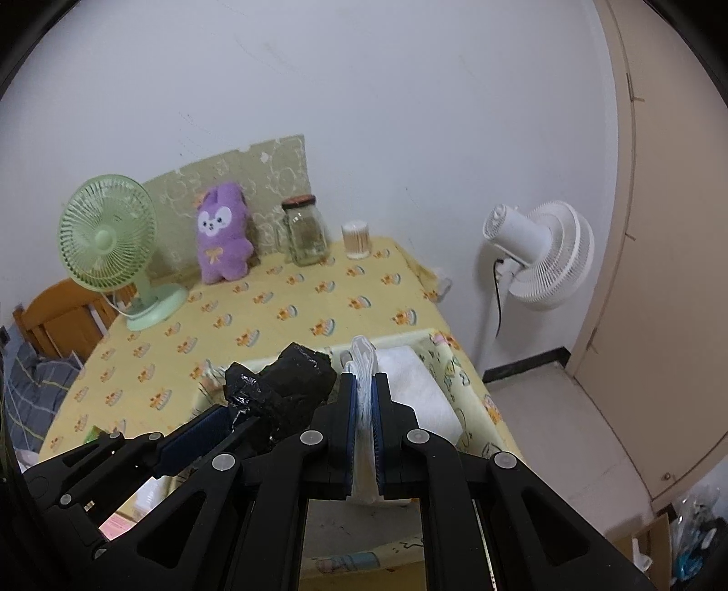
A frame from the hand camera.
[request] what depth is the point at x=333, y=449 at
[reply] 75mm
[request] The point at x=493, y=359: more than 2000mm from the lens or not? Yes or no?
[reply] No
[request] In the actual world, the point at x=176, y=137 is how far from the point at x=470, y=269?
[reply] 872mm
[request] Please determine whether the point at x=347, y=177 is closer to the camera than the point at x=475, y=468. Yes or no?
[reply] No
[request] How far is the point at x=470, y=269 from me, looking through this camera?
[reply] 777mm
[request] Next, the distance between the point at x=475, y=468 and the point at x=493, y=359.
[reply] 1094mm
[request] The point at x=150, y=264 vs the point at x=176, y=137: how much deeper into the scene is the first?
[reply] 154mm
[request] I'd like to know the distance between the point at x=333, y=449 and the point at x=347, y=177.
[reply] 627mm
